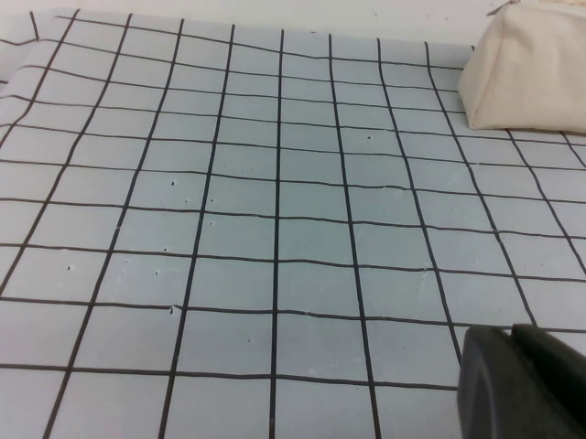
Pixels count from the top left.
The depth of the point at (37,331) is 33.7cm.
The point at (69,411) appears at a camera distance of 30.2cm.
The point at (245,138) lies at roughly 51.1cm from the camera.
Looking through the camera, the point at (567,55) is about 51.7cm away.
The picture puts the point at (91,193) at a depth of 43.3cm.
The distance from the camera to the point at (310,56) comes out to 64.8cm.
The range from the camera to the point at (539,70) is 52.8cm.
